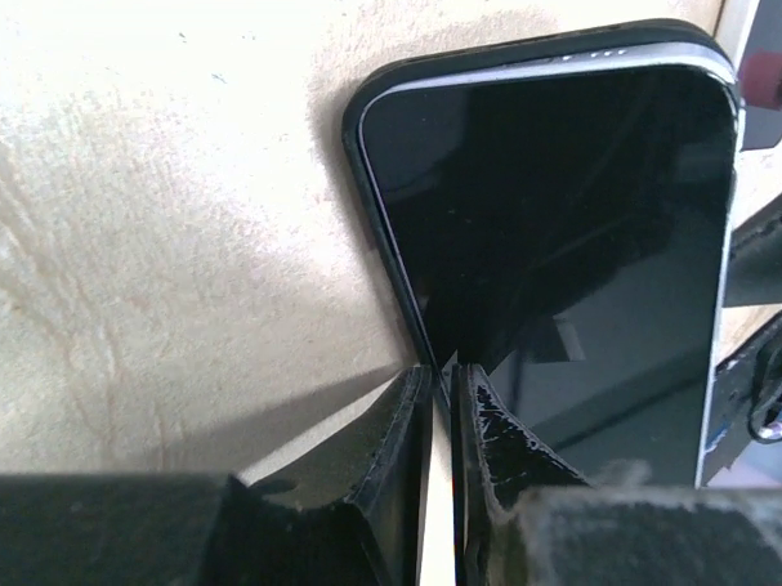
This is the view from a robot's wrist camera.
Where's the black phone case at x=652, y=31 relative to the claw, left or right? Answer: right
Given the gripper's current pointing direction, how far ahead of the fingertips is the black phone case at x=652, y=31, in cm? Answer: 2.2
